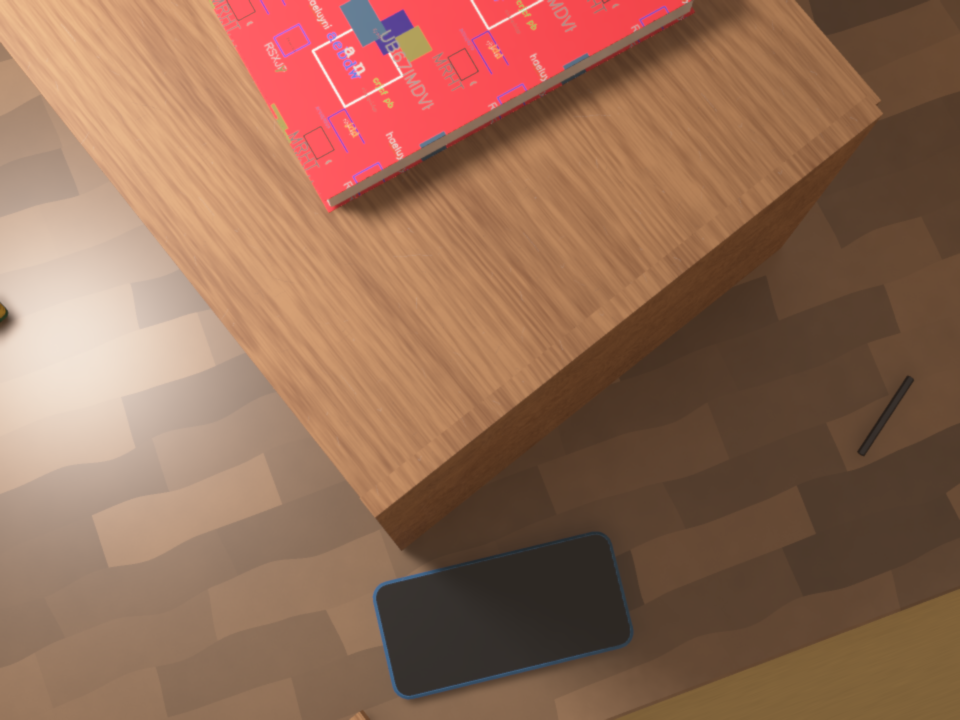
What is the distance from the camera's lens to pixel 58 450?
110.2 cm

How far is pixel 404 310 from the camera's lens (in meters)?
0.825

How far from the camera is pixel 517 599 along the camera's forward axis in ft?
3.544

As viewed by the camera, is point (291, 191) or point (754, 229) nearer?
point (291, 191)

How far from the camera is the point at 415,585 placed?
1.081 meters

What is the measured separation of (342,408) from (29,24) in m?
0.231

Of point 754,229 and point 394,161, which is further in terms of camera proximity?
point 754,229

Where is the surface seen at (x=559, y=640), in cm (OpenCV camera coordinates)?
(4.7, 16.5, 107.7)

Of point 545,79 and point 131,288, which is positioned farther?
point 131,288

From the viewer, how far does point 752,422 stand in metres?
1.105

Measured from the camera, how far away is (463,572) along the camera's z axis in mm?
1083

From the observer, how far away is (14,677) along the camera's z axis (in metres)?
1.081

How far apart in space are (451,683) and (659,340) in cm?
23.5

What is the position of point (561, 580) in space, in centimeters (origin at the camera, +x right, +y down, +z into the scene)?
(4.8, 13.0, 108.2)

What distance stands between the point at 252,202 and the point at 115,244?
1.026ft

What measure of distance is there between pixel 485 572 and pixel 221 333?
21.6cm

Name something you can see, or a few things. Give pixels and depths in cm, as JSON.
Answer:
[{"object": "phone", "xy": [502, 615], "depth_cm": 107.9}]

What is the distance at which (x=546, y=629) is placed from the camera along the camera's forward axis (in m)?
1.078
